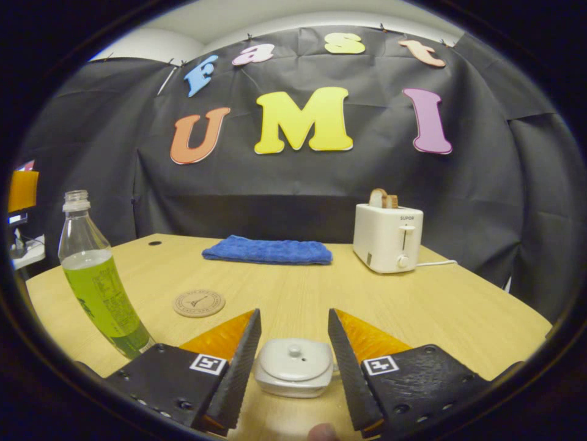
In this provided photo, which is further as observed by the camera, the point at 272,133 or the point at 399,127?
the point at 272,133

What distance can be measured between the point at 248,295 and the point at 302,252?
234 mm

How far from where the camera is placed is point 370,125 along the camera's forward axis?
0.56 metres

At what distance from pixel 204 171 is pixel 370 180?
63.0cm

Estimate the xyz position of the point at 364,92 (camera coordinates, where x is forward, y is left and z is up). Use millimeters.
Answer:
(547, -262, 549)

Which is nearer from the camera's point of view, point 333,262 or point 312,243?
point 333,262

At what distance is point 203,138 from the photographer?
717 mm

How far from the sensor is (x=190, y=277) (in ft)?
1.18

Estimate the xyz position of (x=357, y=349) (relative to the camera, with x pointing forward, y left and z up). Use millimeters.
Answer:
(78, -33, -77)

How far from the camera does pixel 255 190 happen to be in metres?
0.67

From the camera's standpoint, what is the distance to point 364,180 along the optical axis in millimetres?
590

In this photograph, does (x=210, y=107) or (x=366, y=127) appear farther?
(x=210, y=107)

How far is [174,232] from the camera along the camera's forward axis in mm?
780

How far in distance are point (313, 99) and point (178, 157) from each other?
64.9cm

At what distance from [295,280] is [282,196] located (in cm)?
35.4

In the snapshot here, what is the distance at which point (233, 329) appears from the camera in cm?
10.1

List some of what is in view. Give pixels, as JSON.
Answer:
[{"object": "still-lidded teapot", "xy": [293, 369]}]

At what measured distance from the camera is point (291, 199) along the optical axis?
0.65 metres
